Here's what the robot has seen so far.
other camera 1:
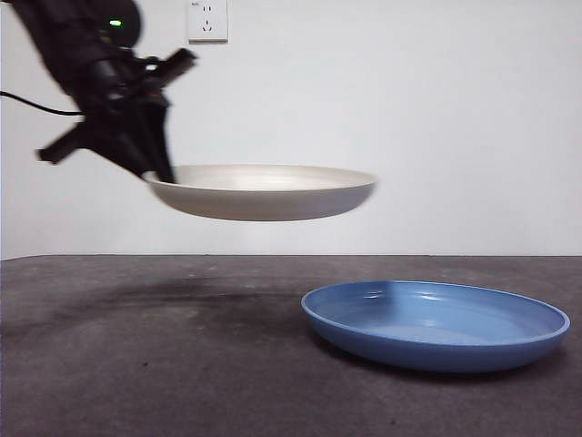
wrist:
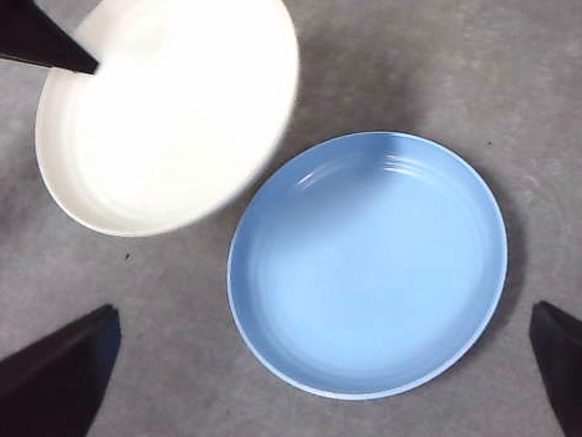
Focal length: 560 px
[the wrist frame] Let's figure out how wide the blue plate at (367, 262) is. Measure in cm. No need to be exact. 20 cm
